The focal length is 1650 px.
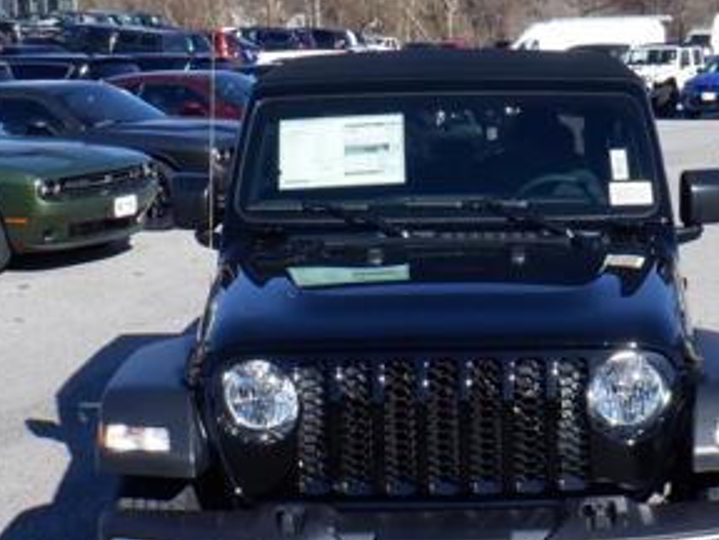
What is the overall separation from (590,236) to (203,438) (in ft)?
5.10

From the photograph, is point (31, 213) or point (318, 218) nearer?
point (318, 218)

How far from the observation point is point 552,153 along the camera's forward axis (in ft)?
18.4

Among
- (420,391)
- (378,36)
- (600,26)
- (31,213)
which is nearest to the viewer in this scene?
(420,391)

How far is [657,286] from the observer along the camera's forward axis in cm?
483

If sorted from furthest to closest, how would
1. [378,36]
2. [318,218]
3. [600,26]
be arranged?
[378,36] > [600,26] > [318,218]

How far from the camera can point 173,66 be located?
84.4ft

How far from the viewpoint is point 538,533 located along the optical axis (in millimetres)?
4022

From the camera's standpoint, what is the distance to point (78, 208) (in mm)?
13427

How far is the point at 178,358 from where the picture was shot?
15.6ft

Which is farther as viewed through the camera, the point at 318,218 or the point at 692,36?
the point at 692,36

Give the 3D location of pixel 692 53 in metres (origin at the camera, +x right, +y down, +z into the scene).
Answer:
(8.69, -5.65, 42.75)

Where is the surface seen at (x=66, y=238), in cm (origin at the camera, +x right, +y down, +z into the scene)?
(-233, -25, 1344)

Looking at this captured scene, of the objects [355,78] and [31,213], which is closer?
[355,78]

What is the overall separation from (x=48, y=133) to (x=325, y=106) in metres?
11.4

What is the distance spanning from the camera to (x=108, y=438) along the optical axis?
4.41m

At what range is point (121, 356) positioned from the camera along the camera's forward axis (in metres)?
10.0

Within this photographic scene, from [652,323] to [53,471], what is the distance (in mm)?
3691

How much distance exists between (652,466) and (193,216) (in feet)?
7.52

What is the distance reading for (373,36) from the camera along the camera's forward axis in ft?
188

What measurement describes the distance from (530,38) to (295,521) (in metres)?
39.0

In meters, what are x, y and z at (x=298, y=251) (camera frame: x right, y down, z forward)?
(-0.19, -0.06, 5.29)

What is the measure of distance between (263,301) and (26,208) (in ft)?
28.9
